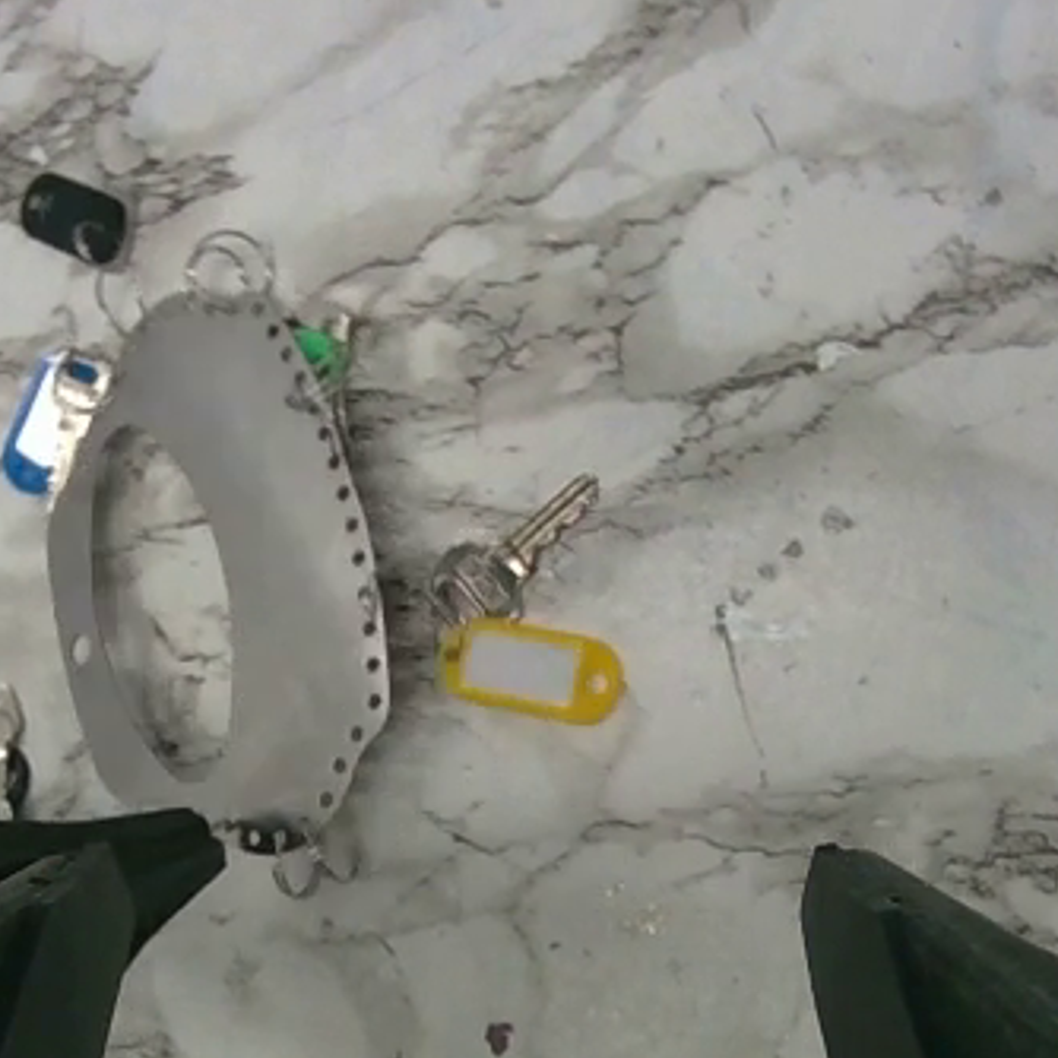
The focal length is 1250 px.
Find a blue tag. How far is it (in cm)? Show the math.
Pixel: (55, 416)
Edge pixels: (19, 490), (81, 355)
Size in pixels = sqrt((81 - 19)^2 + (490 - 355)^2) = 149 px
Physical size ≈ 4.8 cm
Depth = focal length * physical size / size in pixels = 1250 * 4.8 / 149 = 40.3 cm
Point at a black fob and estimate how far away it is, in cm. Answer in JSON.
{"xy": [74, 216], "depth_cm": 39.2}
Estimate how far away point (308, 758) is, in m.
0.336
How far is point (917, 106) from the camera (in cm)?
27.0
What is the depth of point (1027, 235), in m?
0.259
